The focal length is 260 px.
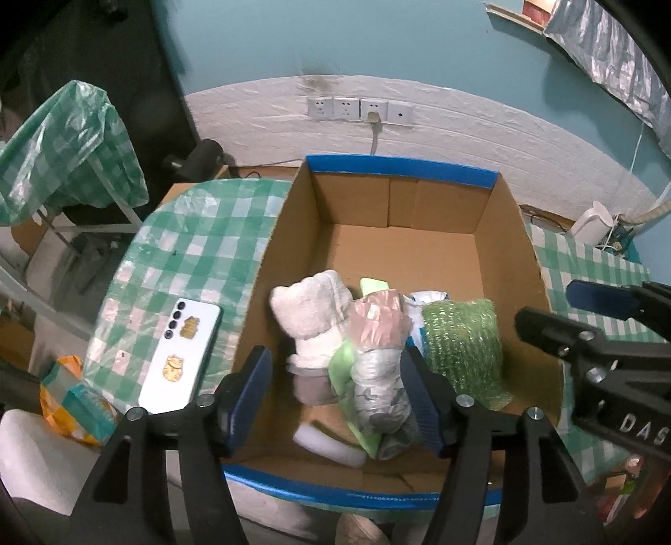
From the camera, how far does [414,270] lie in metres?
0.302

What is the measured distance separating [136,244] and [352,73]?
70.9cm

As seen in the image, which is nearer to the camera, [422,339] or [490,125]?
[422,339]

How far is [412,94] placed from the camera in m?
0.587

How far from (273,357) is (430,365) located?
13.2cm

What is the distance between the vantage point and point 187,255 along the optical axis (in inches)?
13.65

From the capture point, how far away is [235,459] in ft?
0.452

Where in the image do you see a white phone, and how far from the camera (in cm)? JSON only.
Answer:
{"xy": [180, 359], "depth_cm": 25.9}

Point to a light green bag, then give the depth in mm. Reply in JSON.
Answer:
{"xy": [346, 369], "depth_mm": 190}

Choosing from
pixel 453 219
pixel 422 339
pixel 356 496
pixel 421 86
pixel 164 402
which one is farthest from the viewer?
pixel 421 86

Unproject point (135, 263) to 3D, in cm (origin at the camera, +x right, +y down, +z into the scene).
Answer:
(-31.8, -3.1, 32.3)

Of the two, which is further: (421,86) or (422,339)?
(421,86)

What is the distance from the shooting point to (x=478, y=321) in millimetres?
196

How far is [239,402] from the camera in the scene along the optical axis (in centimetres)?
7.5

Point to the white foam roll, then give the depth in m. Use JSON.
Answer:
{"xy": [329, 443], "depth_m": 0.194}

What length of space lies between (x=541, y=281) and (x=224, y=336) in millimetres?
331

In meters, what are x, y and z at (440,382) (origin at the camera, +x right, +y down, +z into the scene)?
(0.039, 0.037, 0.084)

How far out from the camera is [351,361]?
0.191 meters

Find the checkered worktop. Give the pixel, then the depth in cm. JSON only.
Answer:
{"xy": [197, 235], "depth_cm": 36.2}

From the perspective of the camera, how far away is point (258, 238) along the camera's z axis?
349mm

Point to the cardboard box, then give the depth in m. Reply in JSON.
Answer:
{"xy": [510, 235], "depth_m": 0.211}

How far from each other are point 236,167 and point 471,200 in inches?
39.52
